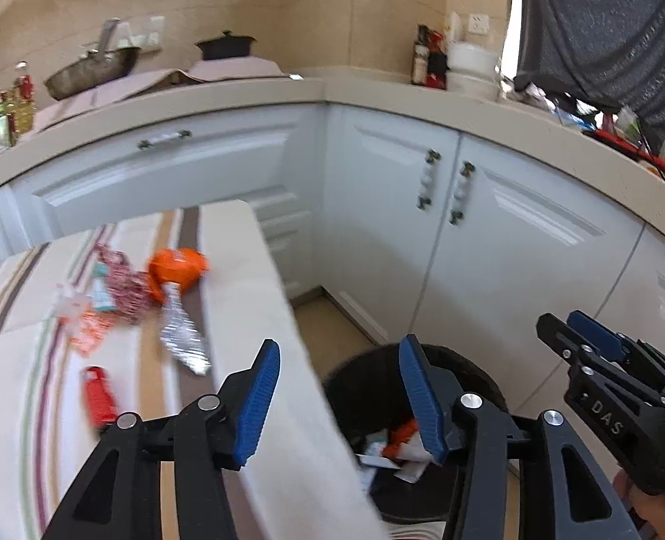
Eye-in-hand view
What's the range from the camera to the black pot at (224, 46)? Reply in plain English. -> Estimated at 63.9 centimeters.
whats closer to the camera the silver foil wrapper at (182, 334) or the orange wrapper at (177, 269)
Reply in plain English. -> The nearer one is the silver foil wrapper.
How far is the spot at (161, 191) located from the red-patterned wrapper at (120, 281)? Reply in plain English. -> Just about 44.3 centimeters.
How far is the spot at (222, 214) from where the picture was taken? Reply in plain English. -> Depth: 37.6 centimeters.
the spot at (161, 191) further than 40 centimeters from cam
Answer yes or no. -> Yes
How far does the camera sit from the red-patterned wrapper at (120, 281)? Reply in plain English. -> Its depth is about 21.2 centimeters.
